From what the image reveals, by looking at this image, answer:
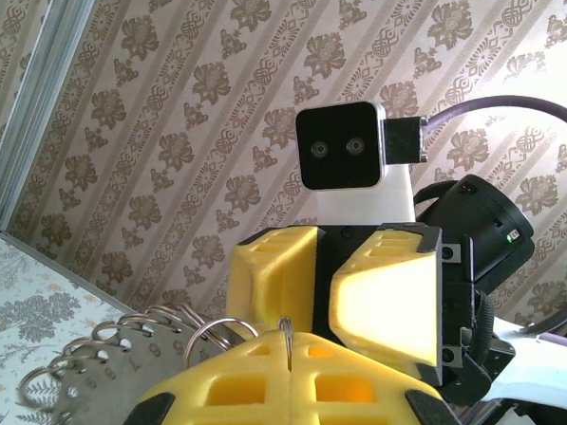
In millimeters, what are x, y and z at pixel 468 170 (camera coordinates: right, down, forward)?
(311, -71, 618)

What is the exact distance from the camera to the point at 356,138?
182 millimetres

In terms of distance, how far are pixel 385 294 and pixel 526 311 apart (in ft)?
2.372

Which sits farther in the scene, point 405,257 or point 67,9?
point 67,9

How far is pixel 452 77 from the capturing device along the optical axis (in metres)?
0.585

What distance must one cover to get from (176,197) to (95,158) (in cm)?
16.7

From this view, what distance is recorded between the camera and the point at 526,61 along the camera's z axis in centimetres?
56.8

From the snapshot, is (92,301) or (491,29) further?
(92,301)

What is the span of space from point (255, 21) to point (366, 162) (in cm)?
50.7

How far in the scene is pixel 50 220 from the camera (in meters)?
0.728

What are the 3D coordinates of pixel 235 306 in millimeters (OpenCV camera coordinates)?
(-16, 31, 121)

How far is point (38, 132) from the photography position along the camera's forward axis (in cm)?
67.5

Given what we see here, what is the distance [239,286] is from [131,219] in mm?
649

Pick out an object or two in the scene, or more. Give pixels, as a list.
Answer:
- keys (94,390)
- keyring (287,325)

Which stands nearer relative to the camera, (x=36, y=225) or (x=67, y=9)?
(x=67, y=9)

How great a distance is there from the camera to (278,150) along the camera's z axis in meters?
0.643

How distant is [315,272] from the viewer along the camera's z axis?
0.169 meters

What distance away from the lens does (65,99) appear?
661 mm
